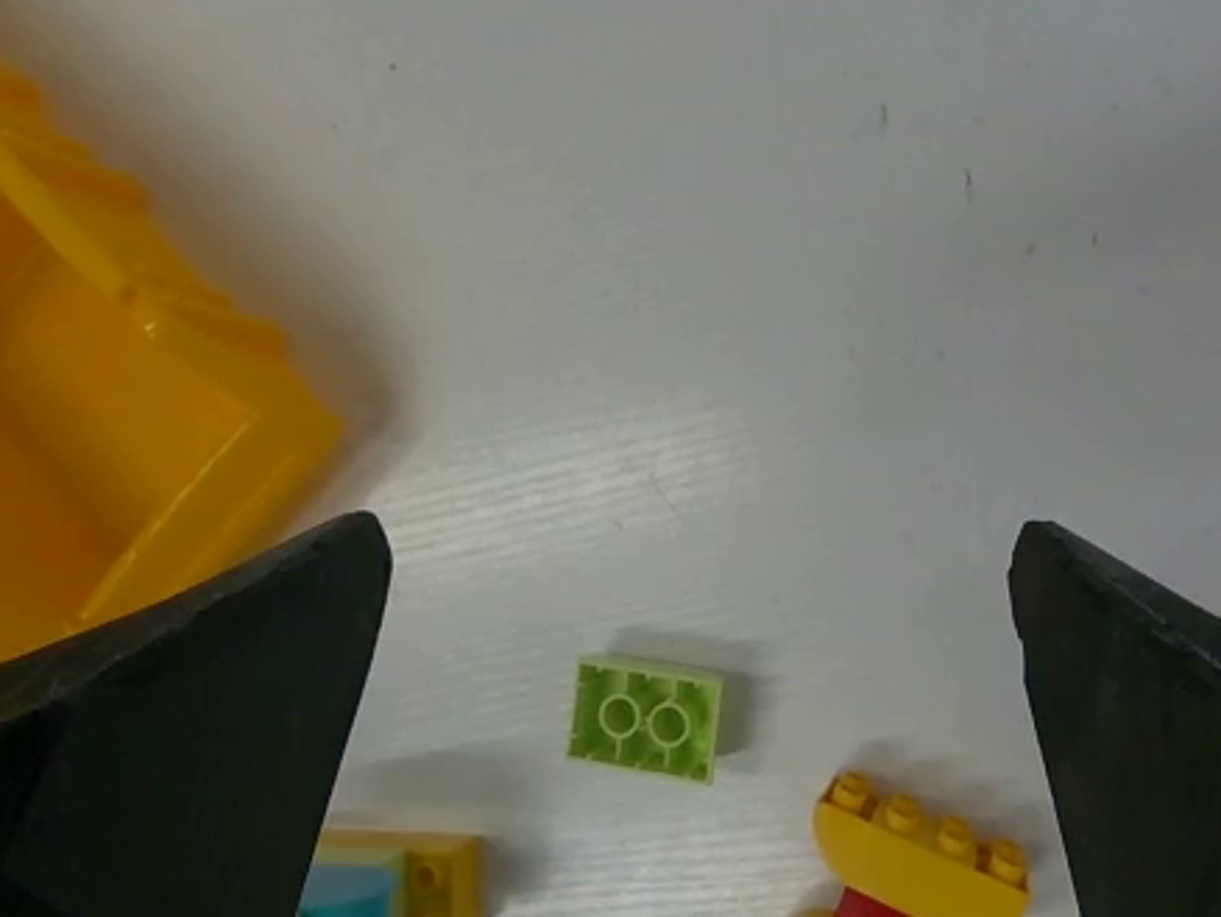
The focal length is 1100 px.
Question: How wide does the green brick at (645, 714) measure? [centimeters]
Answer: About 3.1 cm.

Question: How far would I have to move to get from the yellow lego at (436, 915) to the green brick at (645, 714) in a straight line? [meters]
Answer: That's roughly 0.092 m.

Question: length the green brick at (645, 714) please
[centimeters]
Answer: 4.5 cm or so.

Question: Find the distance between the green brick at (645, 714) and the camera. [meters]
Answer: Approximately 0.342 m.

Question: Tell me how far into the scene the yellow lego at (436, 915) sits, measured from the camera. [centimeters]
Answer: Close to 34.3 cm.

